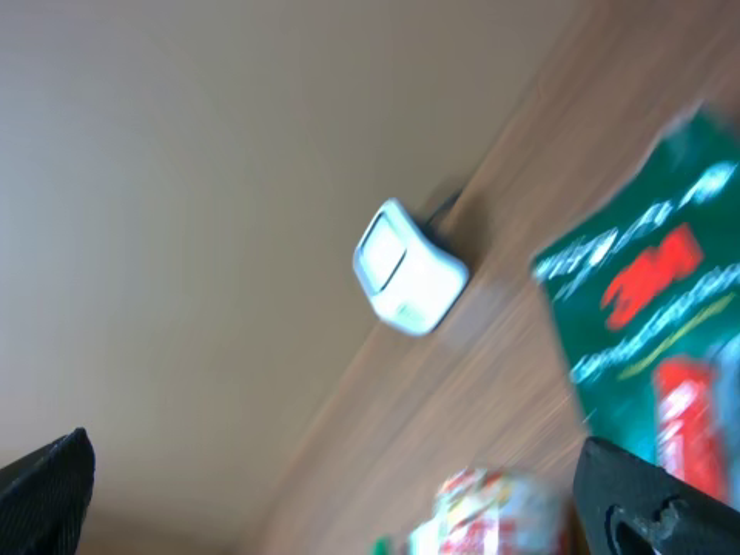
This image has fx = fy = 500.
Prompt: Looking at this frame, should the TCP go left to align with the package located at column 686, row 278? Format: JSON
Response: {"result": false}

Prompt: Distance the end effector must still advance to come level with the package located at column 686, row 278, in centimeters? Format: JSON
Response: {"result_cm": 14.6}

